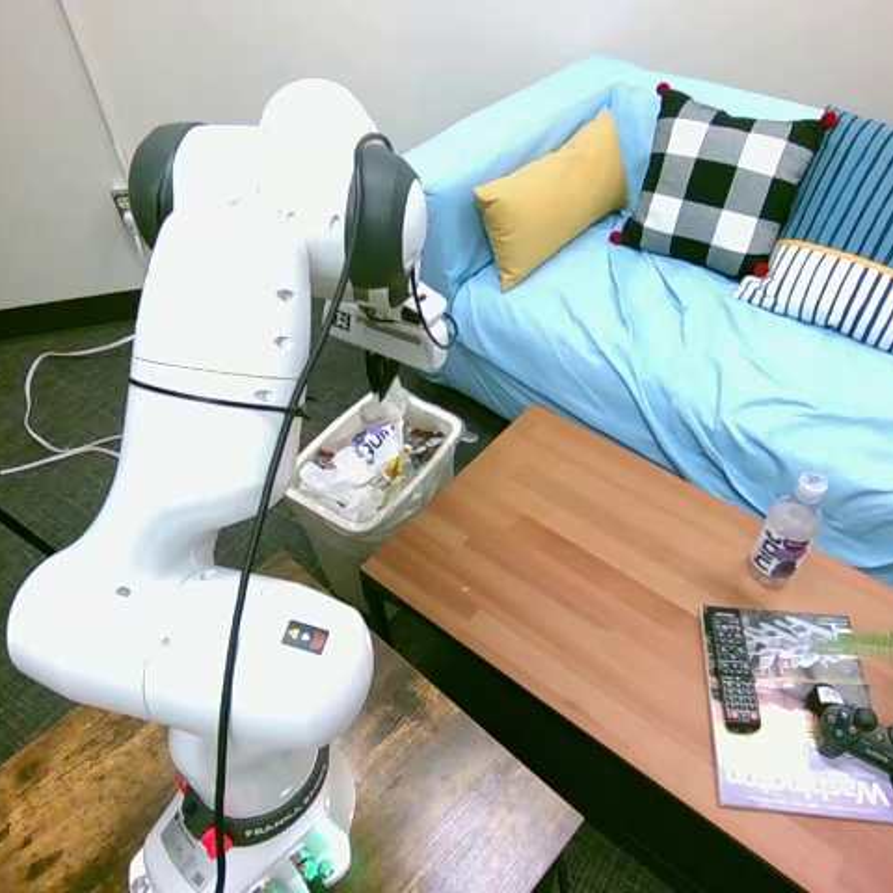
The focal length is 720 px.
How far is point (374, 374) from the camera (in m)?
1.156
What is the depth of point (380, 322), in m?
1.069
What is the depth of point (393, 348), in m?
1.100
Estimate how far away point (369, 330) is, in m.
1.101
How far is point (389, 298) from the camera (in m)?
0.925
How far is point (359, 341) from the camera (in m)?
1.121
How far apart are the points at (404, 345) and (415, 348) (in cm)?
1.9
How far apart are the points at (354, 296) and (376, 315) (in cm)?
11.8
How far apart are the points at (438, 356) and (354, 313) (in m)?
0.144
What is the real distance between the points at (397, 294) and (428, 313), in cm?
12.1
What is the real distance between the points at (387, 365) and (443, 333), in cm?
11.0
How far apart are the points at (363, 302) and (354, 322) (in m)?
0.174
